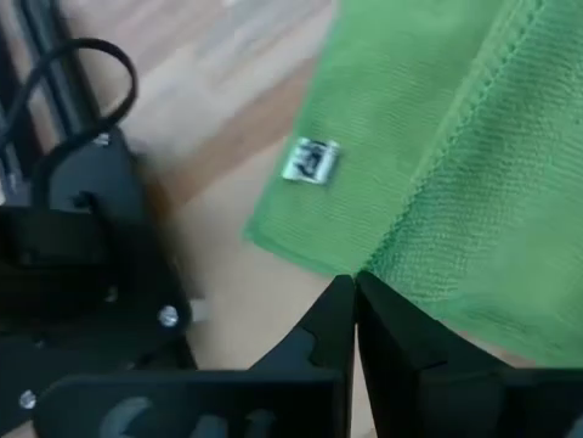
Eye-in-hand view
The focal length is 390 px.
<question>Looking at the picture, what's the actual width of the small white label in centimeters? Use a full sentence.</question>
<answer>The breadth of the small white label is about 2.4 centimetres.</answer>
<question>Depth to the small white label, please. Answer in centimeters. Use a full sentence.</question>
<answer>The distance from the camera to the small white label is 19.2 centimetres.</answer>
